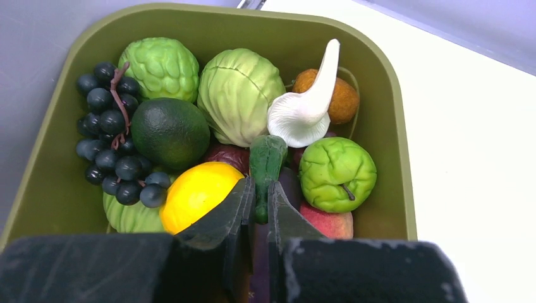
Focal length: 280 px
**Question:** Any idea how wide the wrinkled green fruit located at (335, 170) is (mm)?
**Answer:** That'd be about 65 mm.

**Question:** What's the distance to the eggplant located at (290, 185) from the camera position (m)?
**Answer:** Looks like 0.242 m.

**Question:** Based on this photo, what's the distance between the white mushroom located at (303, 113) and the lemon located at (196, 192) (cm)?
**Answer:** Best guess: 10.9 cm.

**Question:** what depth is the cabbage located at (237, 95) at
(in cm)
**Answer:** About 24.1 cm.

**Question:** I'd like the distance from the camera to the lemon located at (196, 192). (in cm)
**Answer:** Roughly 19.7 cm.

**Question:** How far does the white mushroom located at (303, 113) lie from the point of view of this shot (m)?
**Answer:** Maybe 0.234 m.

